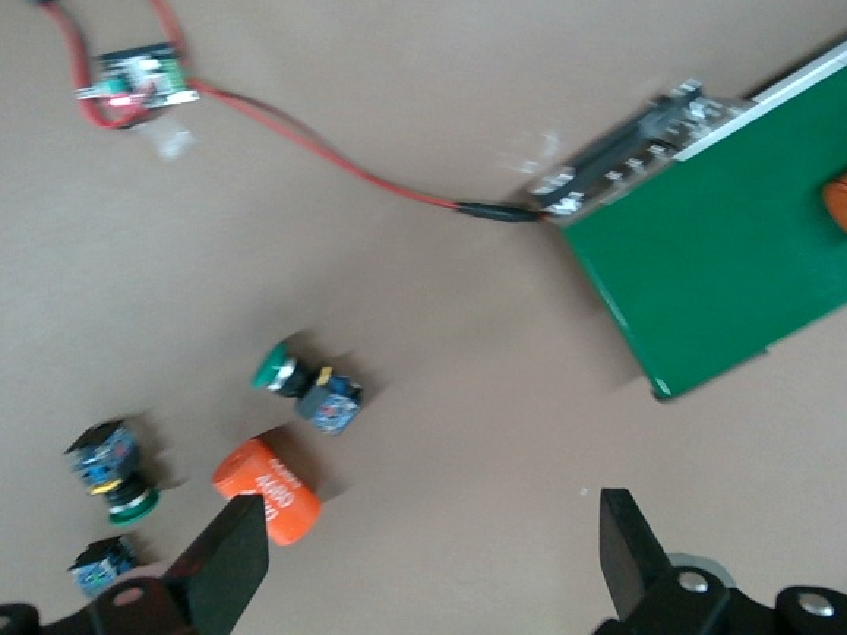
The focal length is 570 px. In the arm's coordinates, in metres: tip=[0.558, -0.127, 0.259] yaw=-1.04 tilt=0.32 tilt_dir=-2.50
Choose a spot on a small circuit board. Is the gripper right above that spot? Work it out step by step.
Small circuit board: at (141, 78)
Going straight down, the gripper lands at: (442, 231)
Error right in the picture ≈ -0.185 m
Error up in the picture ≈ 0.111 m
Picture right, in the arm's axes = (cos(yaw), sin(yaw)) = (cos(-1.04), sin(-1.04)) = (0.506, -0.862)
Picture up, in the arm's axes = (-sin(yaw), cos(yaw)) = (0.862, 0.506)
Move = error right × picture right + error up × picture up = -0.185 × (0.506, -0.862) + 0.111 × (0.862, 0.506) = (0.002, 0.216) m
New position = tip + move = (0.558, -0.127) + (0.002, 0.216) = (0.560, 0.089) m
Length of the move = √(0.002² + 0.216²) = 0.216 m
Lined up (within 0.02 m)? 0.216 ≥ 0.02, so no
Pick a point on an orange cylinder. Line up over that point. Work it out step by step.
Orange cylinder: at (252, 470)
Going straight down, the gripper lands at: (442, 231)
Error right in the picture ≈ -0.157 m
Error up in the picture ≈ -0.176 m
Picture right, in the arm's axes = (cos(yaw), sin(yaw)) = (cos(-1.04), sin(-1.04)) = (0.506, -0.862)
Picture up, in the arm's axes = (-sin(yaw), cos(yaw)) = (0.862, 0.506)
Move = error right × picture right + error up × picture up = -0.157 × (0.506, -0.862) + (-0.176) × (0.862, 0.506) = (-0.231, 0.046) m
New position = tip + move = (0.558, -0.127) + (-0.231, 0.046) = (0.327, -0.081) m
Length of the move = √((-0.231)² + 0.046²) = 0.236 m
Lined up before the move (within 0.02 m)? 0.236 ≥ 0.02, so no
